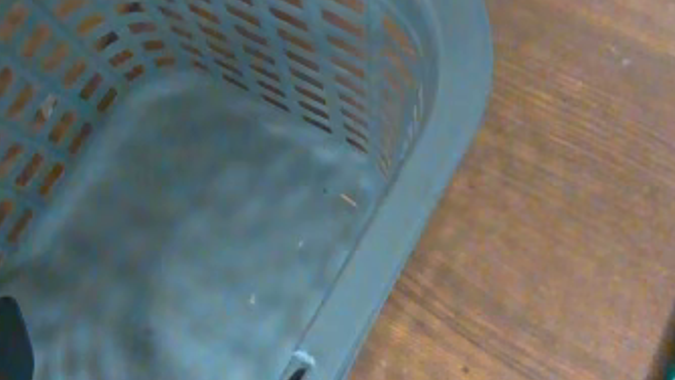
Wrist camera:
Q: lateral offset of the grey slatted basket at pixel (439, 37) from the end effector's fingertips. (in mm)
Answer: right by 28 mm
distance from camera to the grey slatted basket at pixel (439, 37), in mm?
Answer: 221 mm
